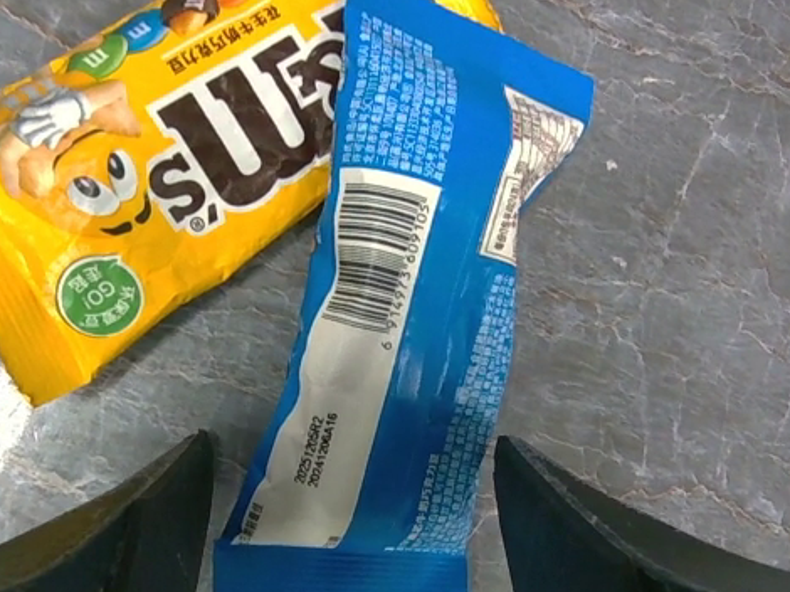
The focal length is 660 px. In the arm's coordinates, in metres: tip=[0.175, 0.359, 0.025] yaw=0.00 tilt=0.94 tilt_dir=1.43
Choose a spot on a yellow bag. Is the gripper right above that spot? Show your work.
Yellow bag: at (108, 184)
Spot straight below the gripper: (353, 453)
Gap right in the image ~ -0.051 m
Gap up in the image ~ 0.055 m
Image right, in the arm's axes = (cos(yaw), sin(yaw)) = (cos(0.00), sin(0.00)) = (1.000, 0.000)
Image up, in the arm's axes = (-sin(yaw), cos(yaw)) = (0.000, 1.000)
Move = gap right * image right + gap up * image up = -0.051 * (1.000, 0.000) + 0.055 * (0.000, 1.000) = (-0.051, 0.055) m
Target = tip + move = (0.175, 0.359) + (-0.051, 0.055) = (0.124, 0.414) m
Length of the move = sqrt((-0.051)**2 + 0.055**2) = 0.075 m
Lined up (within 0.02 m)? 0.075 >= 0.02, so no
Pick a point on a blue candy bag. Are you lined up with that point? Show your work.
Blue candy bag: at (456, 120)
Spot straight below the gripper: (353, 453)
Gap right in the image ~ 0.017 m
Gap up in the image ~ 0.068 m
Image right, in the arm's axes = (cos(yaw), sin(yaw)) = (cos(0.00), sin(0.00)) = (1.000, 0.000)
Image up, in the arm's axes = (-sin(yaw), cos(yaw)) = (0.000, 1.000)
Move = gap right * image right + gap up * image up = 0.017 * (1.000, 0.000) + 0.068 * (0.000, 1.000) = (0.017, 0.068) m
Target = tip + move = (0.175, 0.359) + (0.017, 0.068) = (0.192, 0.427) m
Length of the move = sqrt(0.017**2 + 0.068**2) = 0.070 m
Lined up (within 0.02 m)? 0.070 >= 0.02, so no
